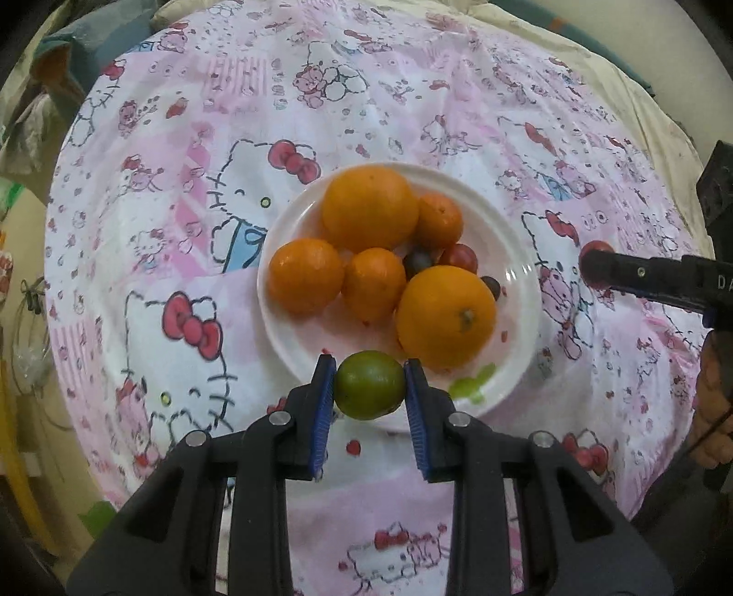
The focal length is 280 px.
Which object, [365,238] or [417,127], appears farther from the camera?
[417,127]

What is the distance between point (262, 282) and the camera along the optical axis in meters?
0.16

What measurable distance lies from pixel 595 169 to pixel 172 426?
499mm

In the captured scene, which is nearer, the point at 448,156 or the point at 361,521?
the point at 361,521

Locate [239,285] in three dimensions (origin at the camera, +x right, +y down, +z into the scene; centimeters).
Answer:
(-8.3, -0.6, 16.8)

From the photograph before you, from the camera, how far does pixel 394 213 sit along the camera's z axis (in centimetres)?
16.9

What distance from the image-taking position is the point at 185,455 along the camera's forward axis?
56 millimetres

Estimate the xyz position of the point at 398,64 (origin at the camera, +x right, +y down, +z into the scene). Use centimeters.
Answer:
(4.3, -32.6, 30.2)

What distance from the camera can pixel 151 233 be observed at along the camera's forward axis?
155 millimetres

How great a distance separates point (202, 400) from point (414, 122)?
309 mm

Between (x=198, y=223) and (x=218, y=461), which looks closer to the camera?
(x=218, y=461)

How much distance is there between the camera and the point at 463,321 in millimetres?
140

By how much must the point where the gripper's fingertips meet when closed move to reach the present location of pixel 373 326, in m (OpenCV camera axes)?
(0.003, -0.014, 0.052)

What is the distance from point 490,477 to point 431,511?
0.427ft

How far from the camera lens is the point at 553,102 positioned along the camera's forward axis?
0.32 meters

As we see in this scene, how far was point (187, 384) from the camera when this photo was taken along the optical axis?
0.428ft

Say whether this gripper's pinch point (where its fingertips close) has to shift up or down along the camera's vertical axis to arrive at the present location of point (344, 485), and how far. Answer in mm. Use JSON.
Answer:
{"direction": "down", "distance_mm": 79}

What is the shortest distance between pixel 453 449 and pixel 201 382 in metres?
0.14

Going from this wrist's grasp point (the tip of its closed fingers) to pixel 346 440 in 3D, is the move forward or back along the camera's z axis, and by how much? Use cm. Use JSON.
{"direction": "forward", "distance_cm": 2.2}

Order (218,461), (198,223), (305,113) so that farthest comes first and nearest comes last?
1. (305,113)
2. (198,223)
3. (218,461)

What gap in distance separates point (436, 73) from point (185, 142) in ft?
1.09

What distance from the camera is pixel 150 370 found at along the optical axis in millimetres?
124

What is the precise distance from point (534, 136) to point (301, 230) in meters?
0.33

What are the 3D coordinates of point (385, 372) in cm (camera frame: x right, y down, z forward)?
(0.7, 3.0, 10.6)

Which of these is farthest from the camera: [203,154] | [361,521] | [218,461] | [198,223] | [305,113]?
[305,113]

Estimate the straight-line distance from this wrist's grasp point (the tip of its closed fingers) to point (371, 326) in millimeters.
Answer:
54

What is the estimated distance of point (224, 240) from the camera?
0.576 feet
